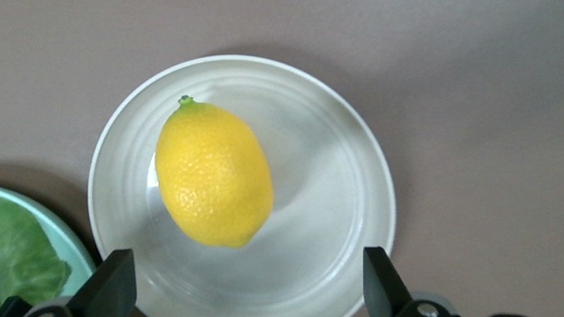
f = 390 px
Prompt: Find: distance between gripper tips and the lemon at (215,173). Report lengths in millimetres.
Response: Approximately 55 mm.

